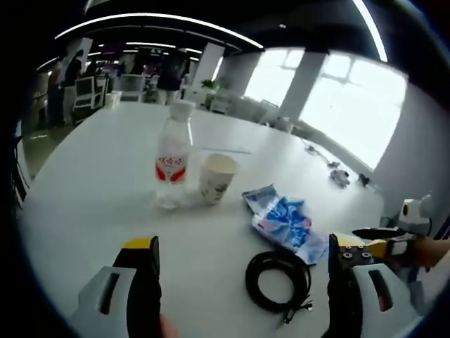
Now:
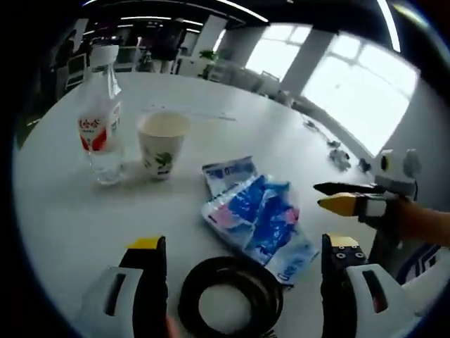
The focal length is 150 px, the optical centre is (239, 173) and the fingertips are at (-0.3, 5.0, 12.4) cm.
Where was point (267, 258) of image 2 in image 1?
[295, 250]
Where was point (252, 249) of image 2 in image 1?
[287, 244]
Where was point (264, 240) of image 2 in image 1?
[292, 238]
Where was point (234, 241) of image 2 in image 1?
[276, 239]
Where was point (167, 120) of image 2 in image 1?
[218, 160]
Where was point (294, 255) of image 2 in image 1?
[313, 248]
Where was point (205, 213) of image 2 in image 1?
[254, 223]
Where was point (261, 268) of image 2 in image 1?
[294, 256]
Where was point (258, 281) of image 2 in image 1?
[293, 265]
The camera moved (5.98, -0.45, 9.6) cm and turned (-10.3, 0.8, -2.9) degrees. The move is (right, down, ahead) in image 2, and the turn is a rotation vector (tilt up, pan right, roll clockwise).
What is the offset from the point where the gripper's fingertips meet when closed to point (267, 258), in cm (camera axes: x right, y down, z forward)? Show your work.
In image 1: (295, 250)
Lens distortion: too large to triangulate
Depth ≈ 15.4 cm
Right of the camera ≈ 3.3 cm
Down from the camera ≈ 10.0 cm
Offset = (right, down, depth) − fingertips = (3.3, 10.0, 15.4) − (-0.3, 5.0, 12.4) = (3.6, 5.0, 3.0) cm
Is that point where the fingertips would close? no
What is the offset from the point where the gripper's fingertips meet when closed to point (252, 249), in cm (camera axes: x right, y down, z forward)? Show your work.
In image 1: (287, 244)
Lens distortion: too large to triangulate
Depth ≈ 15.2 cm
Right of the camera ≈ 1.4 cm
Down from the camera ≈ 8.4 cm
Offset = (right, down, depth) − fingertips = (1.4, 8.4, 15.2) − (-0.3, 5.0, 12.4) = (1.7, 3.4, 2.8) cm
Is that point where the fingertips would close? no
